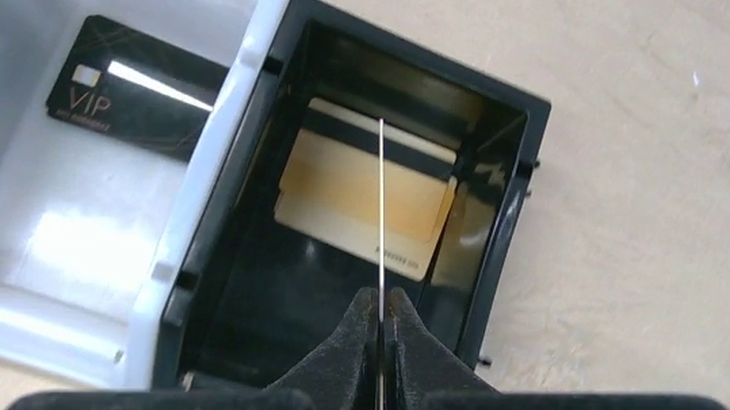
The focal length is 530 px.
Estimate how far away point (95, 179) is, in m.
0.262
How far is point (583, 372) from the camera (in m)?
0.307
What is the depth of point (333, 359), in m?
0.093
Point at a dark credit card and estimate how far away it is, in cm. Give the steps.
Position in the image: (127, 85)
Endpoints: (116, 137), (156, 39)
Span in the image = √((156 - 116)² + (137 - 39)²) = 106 px
True span ≈ 5.4 cm
Depth = focal length × true span / span in the image = 530 × 5.4 / 106 = 27.0 cm
